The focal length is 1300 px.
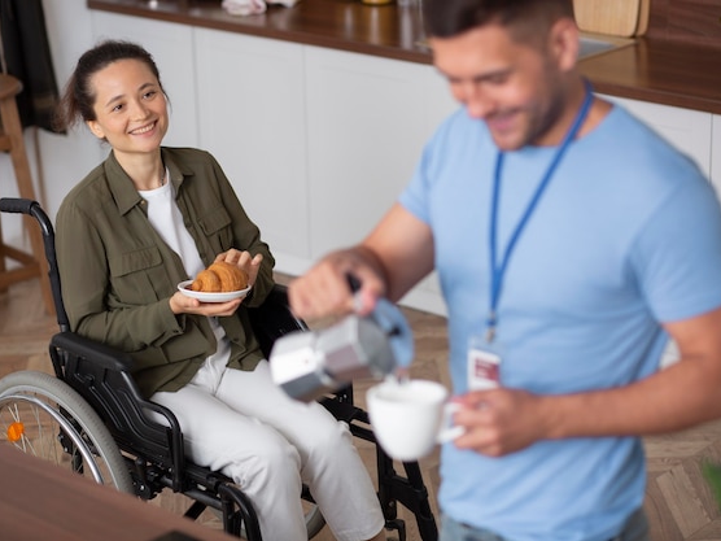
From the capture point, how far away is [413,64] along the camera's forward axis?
4.00 metres

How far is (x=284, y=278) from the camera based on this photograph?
15.1 feet

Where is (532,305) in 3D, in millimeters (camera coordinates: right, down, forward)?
(197, 40, 1487)

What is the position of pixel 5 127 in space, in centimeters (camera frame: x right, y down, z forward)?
(-116, -47, 422)

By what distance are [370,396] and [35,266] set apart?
10.6 feet

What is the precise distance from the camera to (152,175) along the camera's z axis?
8.72 ft

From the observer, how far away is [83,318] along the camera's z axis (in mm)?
2530

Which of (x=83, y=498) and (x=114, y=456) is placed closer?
(x=83, y=498)

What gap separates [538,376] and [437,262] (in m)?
0.21

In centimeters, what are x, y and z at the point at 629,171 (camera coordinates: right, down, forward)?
(29, -11, 141)

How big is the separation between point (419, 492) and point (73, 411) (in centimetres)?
70

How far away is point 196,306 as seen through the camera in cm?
246

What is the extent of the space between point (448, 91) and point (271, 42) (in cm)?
69

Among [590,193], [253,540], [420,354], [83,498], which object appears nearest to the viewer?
[590,193]

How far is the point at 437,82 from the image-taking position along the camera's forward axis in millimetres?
3963

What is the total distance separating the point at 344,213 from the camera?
4387 mm

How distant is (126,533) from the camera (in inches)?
67.2

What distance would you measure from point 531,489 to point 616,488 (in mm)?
104

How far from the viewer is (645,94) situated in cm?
350

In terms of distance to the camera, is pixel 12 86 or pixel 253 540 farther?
pixel 12 86

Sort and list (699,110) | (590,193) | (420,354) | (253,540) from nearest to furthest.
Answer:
1. (590,193)
2. (253,540)
3. (699,110)
4. (420,354)

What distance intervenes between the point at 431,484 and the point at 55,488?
1569 mm

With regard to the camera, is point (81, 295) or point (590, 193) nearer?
point (590, 193)
